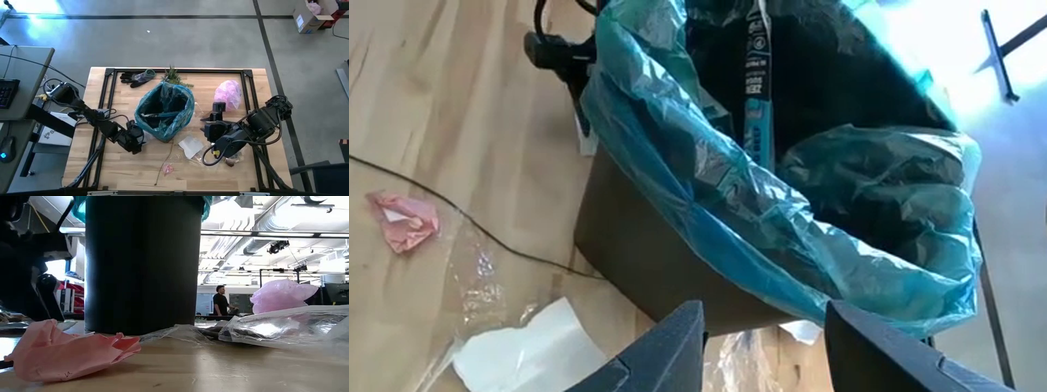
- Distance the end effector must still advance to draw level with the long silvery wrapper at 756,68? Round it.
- Approx. 8 inches
